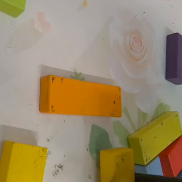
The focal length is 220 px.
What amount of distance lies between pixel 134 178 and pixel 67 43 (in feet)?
0.444

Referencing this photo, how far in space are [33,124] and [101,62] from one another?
9.8cm

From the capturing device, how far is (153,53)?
12.03 inches

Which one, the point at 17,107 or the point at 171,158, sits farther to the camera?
the point at 171,158

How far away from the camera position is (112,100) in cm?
21.6

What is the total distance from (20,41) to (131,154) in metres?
0.143

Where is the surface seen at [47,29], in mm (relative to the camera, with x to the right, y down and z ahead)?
(-38, -50, 186)

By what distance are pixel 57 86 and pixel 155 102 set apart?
165 mm

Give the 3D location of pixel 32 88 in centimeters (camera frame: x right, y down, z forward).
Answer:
(-4.8, -0.2, 16.9)

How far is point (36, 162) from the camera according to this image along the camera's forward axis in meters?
0.151

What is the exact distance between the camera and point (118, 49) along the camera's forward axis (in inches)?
10.03

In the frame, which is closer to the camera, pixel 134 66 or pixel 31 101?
pixel 31 101

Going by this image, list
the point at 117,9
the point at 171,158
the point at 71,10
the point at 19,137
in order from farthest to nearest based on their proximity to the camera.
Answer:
the point at 171,158 → the point at 117,9 → the point at 71,10 → the point at 19,137

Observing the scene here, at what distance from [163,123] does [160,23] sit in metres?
0.131

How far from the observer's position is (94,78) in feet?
0.726

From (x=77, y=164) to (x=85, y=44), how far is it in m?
0.106

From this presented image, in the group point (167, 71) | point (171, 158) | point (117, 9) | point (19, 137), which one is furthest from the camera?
point (167, 71)

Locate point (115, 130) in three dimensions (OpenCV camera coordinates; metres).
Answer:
(0.023, 0.039, 0.237)

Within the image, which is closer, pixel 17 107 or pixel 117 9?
pixel 17 107

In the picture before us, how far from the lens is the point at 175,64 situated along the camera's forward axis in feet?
1.039

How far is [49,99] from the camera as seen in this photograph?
165 millimetres

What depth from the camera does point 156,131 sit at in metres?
0.265

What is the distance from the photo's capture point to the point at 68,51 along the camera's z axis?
0.656 feet
